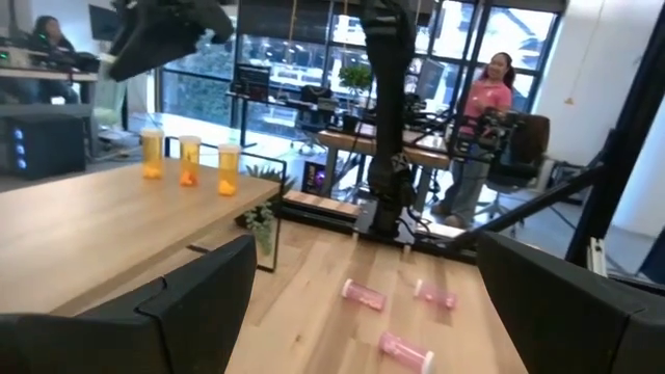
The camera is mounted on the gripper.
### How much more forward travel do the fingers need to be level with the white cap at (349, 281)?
0.327 m.

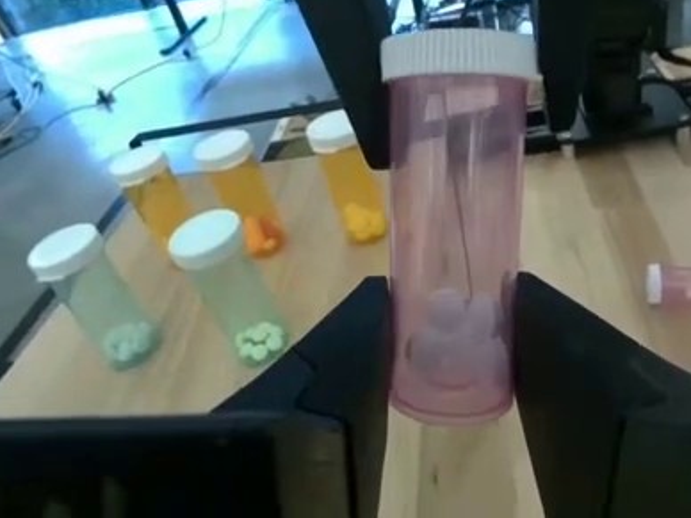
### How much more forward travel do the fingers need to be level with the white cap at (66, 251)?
0.101 m.

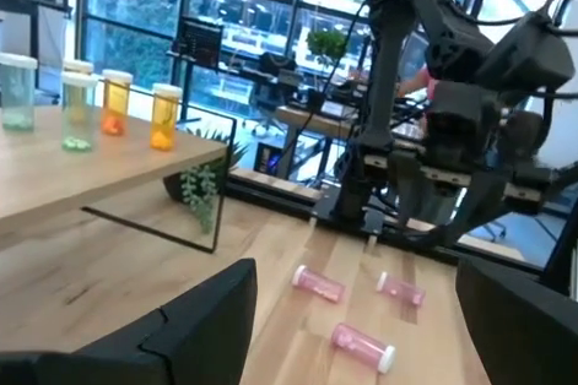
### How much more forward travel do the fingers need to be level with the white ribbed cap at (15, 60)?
0.250 m.

